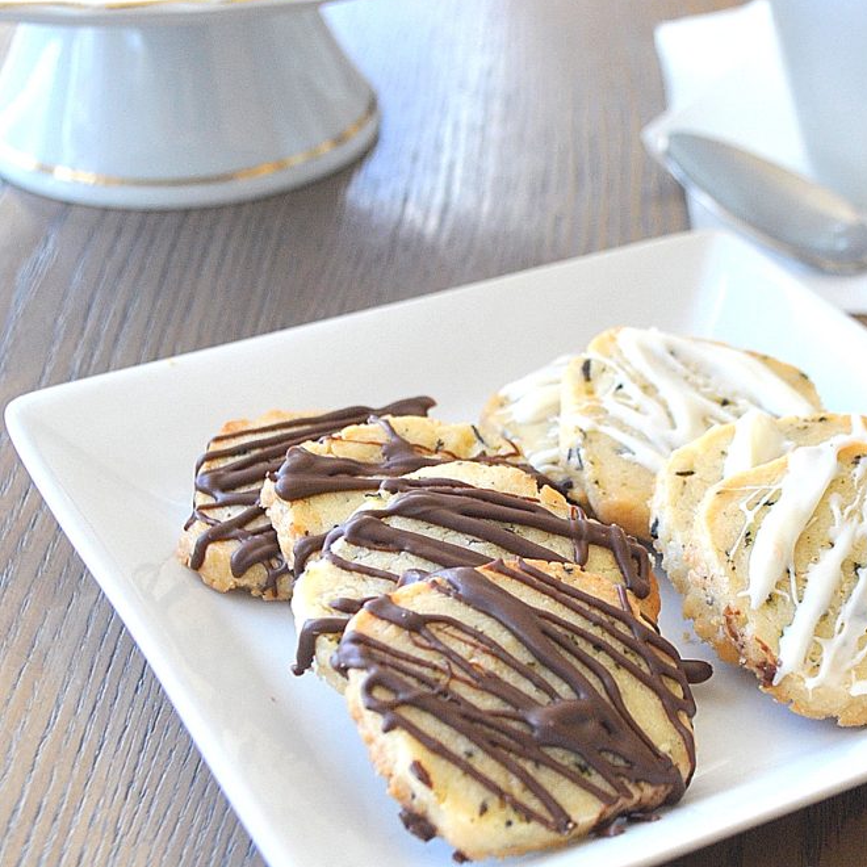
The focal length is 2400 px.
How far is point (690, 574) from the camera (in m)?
0.350
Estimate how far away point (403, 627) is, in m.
0.322
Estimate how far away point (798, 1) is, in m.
0.483
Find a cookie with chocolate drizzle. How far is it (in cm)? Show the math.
Pixel: (451, 537)
Edge pixels: (297, 578), (618, 527)
Apparent size = sqrt((618 - 297)^2 + (578 - 527)^2) = 325 px
Actual size: about 4.6 cm
Depth = focal length * actual size / apparent size = 2400 * 4.6 / 325 = 34.0 cm
